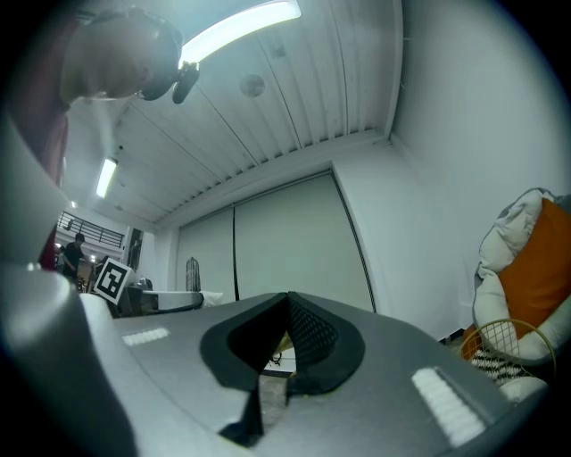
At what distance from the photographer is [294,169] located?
189.7 centimetres

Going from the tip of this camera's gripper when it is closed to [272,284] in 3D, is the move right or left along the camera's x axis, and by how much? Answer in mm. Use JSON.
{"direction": "left", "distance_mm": 185}

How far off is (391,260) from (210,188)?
300.3 cm

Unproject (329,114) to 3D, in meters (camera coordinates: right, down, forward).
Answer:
(0.549, -1.438, 1.416)

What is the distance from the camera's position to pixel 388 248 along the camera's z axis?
117.5cm

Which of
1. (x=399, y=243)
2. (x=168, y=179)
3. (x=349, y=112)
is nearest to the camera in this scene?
(x=399, y=243)

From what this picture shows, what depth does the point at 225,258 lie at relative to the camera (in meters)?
2.047

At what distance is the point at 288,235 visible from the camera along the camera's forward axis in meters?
1.810

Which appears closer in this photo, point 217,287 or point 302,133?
point 302,133

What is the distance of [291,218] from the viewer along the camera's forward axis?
74.34 inches

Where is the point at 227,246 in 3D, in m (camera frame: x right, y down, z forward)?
(-0.985, 0.358, 2.107)

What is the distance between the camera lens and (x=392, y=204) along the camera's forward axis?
1.301 meters

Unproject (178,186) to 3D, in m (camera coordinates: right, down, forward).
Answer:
(-2.055, -0.725, 2.091)

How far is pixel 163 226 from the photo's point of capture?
2792mm

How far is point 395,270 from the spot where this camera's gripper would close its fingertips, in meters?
1.501

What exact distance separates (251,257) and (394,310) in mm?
1844

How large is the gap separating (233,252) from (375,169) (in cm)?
238.4

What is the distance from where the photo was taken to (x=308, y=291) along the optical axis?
1.481 metres

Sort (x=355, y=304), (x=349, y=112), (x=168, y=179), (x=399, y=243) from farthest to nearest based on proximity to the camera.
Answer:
(x=168, y=179) > (x=349, y=112) > (x=355, y=304) > (x=399, y=243)

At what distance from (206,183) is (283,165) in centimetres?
146.0

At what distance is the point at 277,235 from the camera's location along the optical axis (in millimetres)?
1864

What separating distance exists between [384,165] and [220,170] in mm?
2480

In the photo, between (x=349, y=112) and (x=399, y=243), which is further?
(x=349, y=112)

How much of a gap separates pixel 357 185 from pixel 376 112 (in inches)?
45.73

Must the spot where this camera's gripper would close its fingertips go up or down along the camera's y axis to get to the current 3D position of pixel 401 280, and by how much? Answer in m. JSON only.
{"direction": "down", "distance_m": 0.490}

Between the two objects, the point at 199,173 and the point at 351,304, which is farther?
the point at 199,173

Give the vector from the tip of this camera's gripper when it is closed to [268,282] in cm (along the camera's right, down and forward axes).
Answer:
(-24.7, 70.0, 157.0)
